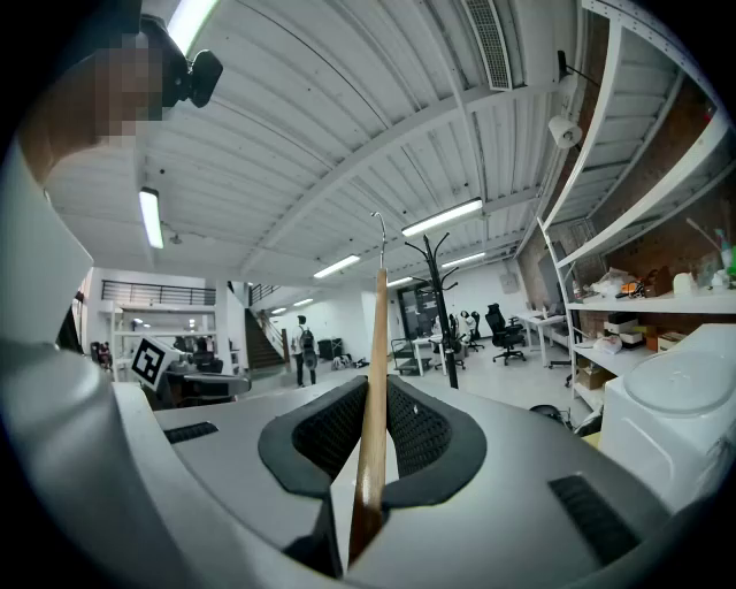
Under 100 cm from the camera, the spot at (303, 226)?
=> No.
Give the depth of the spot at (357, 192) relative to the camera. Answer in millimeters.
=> Approximately 2062 mm.
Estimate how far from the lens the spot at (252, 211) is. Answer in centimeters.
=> Approximately 193.3 cm.
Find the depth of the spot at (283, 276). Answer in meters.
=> Approximately 4.200 m.
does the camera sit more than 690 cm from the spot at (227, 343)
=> No.
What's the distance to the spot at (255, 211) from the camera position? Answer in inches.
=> Approximately 76.9 in.
